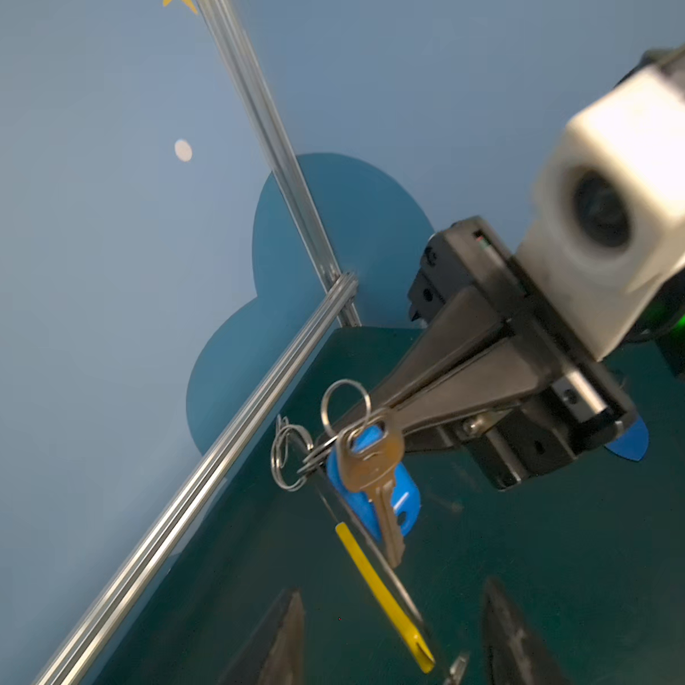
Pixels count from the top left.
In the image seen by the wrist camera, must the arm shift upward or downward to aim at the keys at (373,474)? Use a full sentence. In this camera frame, the fingers aim at the keys at (373,474) once they move up.
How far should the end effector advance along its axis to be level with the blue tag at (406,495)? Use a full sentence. Ignoring sideways offset, the blue tag at (406,495) is ahead of the fingertips along the approach axis by 3.6 cm.
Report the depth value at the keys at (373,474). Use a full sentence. Looking through the camera, the keys at (373,474) are about 11.3 cm away.
